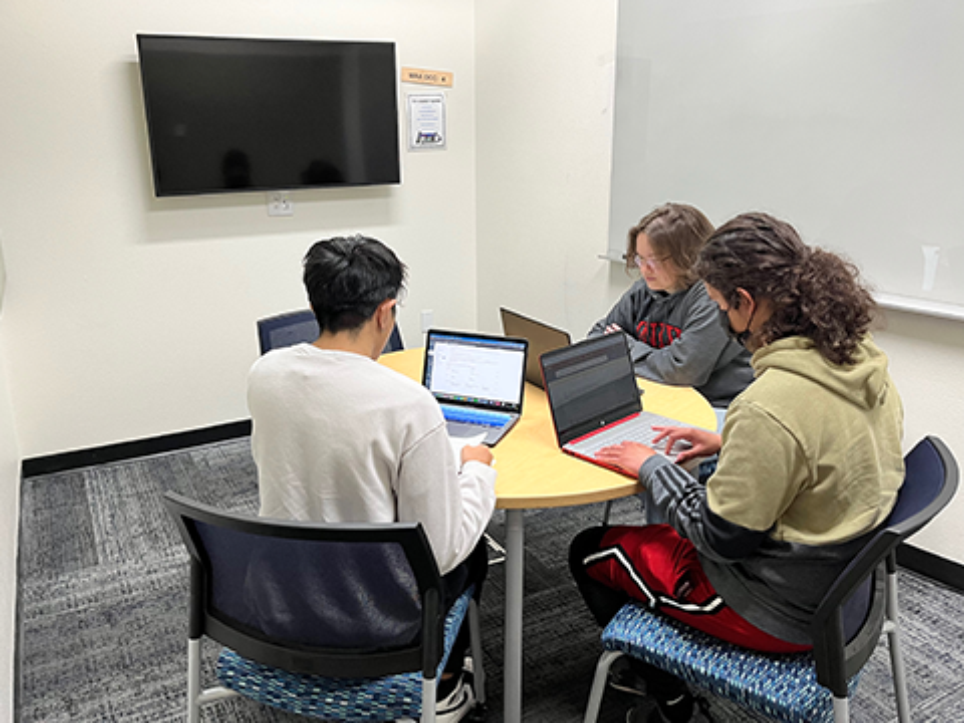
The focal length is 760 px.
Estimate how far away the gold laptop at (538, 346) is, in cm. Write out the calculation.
Edges: (499, 309), (570, 344)
True size ≈ 22.1 cm
Size in pixels = √((570 − 499)² + (344 − 309)²) = 79 px
Distance from the camera = focal length × true size / size in pixels = 760 × 22.1 / 79 = 212.6 cm
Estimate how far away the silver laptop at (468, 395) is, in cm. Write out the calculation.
Edges: (472, 332), (472, 444)
True size ≈ 29.7 cm
Size in pixels = 444 − 332 = 112 px
Distance from the camera = focal length × true size / size in pixels = 760 × 29.7 / 112 = 201.5 cm
